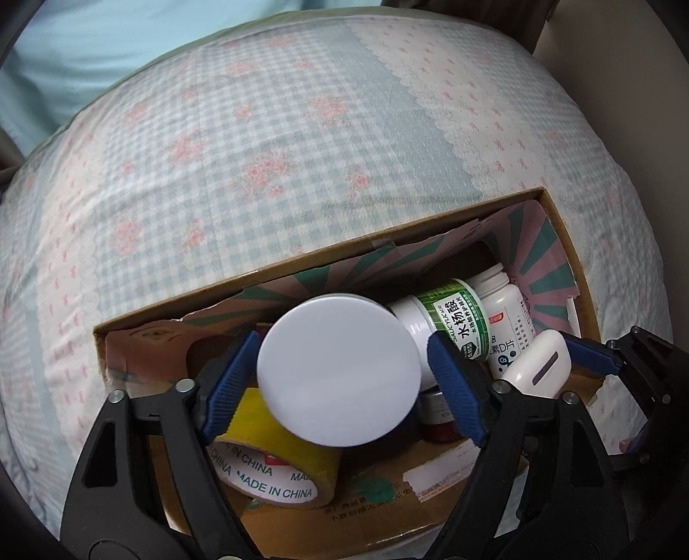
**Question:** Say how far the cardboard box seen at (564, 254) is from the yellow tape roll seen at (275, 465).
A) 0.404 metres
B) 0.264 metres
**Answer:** B) 0.264 metres

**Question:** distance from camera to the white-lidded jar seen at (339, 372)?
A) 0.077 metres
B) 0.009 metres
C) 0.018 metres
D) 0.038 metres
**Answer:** A) 0.077 metres

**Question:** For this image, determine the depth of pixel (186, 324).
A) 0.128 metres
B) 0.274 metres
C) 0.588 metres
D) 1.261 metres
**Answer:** A) 0.128 metres

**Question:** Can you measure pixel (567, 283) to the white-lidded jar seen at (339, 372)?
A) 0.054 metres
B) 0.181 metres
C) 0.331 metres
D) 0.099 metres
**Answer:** B) 0.181 metres

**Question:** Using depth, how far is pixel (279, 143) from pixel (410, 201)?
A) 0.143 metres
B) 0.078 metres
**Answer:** A) 0.143 metres

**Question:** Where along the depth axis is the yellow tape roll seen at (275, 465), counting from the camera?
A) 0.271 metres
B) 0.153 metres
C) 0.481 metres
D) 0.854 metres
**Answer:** B) 0.153 metres

